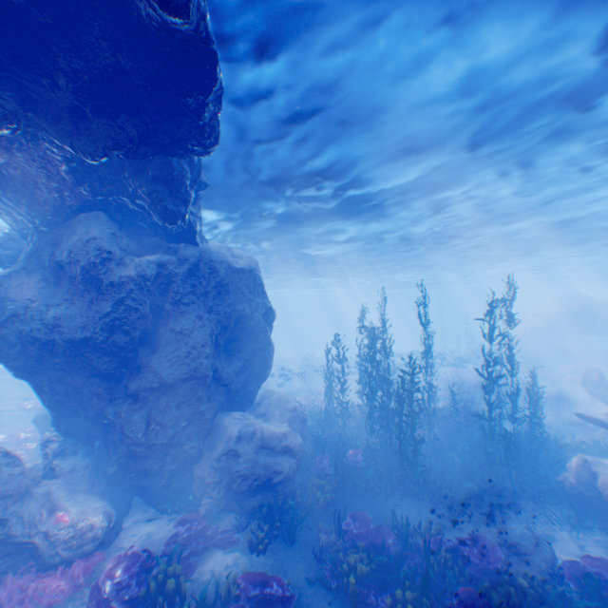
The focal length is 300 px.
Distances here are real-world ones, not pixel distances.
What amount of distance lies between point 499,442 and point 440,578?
565 centimetres

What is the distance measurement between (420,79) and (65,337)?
40.8 feet

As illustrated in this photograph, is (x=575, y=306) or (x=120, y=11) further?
(x=575, y=306)

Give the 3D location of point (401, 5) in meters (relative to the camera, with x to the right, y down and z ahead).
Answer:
(1.87, -5.73, 5.83)

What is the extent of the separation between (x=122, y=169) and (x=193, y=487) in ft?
35.6

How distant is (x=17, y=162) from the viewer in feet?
24.9

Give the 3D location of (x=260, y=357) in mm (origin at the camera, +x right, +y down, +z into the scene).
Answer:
(-2021, 2509, 14211)

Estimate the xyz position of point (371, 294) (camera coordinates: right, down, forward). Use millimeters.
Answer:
(13972, -1856, 62531)

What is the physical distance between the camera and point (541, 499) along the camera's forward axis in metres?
11.4

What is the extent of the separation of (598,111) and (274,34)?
31.5 ft

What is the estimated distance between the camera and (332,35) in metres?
6.42

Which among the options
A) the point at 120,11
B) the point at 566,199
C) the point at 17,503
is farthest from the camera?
the point at 566,199

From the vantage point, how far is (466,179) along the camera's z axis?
12953mm

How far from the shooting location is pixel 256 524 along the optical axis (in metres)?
9.76

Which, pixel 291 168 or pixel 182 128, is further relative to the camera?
pixel 291 168

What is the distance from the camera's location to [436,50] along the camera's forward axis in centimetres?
682

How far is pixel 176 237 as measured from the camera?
437 inches

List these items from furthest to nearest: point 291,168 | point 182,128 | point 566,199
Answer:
point 566,199
point 291,168
point 182,128

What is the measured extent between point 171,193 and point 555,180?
1565cm

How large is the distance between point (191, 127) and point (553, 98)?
9.68 metres

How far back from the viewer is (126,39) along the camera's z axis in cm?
550

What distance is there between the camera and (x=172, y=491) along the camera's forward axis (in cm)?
1123
